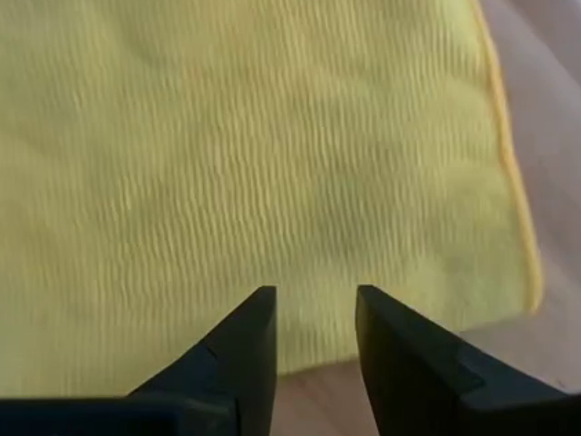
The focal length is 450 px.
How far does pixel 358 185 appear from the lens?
13.6cm

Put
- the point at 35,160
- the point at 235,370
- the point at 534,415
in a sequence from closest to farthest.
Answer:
the point at 534,415, the point at 235,370, the point at 35,160

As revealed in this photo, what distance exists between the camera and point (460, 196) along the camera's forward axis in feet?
0.46

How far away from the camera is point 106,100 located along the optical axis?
0.425 feet

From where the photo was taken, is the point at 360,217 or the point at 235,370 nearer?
the point at 235,370

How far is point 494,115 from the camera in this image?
0.462ft

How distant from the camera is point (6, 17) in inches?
4.98

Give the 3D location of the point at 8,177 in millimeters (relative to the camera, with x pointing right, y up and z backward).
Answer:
(-82, 12, -127)

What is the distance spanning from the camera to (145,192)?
12.9cm

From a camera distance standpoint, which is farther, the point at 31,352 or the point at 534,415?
the point at 31,352

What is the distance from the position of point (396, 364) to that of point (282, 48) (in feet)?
0.32

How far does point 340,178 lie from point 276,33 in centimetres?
4.7

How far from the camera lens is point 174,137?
13.1 cm

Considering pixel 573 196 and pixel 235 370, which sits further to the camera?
pixel 573 196

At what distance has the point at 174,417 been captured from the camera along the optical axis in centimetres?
3.4

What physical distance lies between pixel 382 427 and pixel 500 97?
0.347 ft

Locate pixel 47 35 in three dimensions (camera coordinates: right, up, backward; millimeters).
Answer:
(-71, 53, -128)

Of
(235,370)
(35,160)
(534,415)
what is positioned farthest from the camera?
(35,160)

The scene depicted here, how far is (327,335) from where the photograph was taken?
0.13 meters

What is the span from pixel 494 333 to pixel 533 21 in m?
0.10

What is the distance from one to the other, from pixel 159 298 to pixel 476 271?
97 mm

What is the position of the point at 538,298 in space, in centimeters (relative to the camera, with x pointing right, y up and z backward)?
(7.7, -2.5, -14.1)

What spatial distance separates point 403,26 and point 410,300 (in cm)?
8.3
